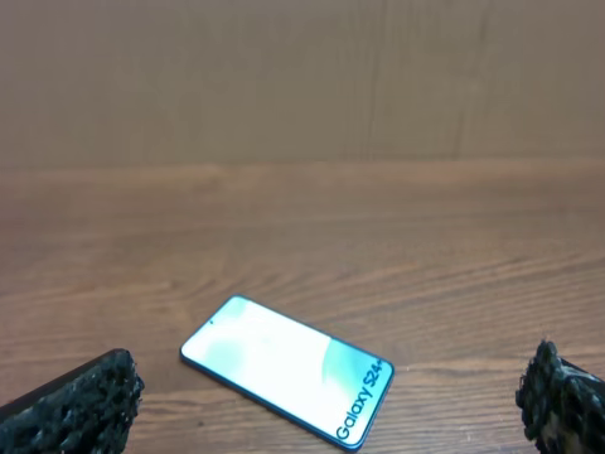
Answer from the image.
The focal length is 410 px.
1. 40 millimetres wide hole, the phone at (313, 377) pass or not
No
